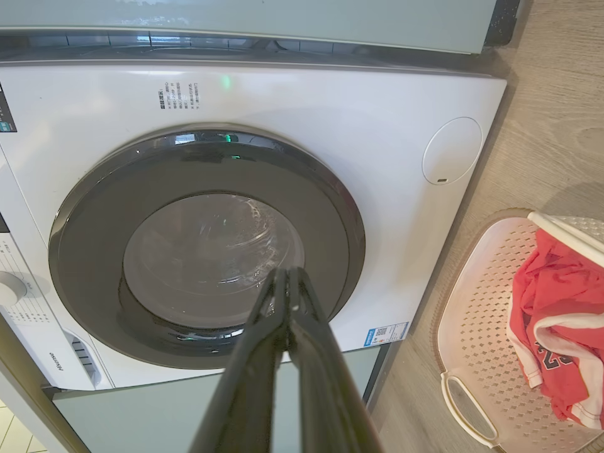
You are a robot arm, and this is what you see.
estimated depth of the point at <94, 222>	16 inches
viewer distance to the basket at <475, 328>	20 inches
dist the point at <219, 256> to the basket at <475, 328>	17 inches
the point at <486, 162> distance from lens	22 inches
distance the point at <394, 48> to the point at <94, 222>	19 inches
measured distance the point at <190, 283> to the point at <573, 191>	24 inches
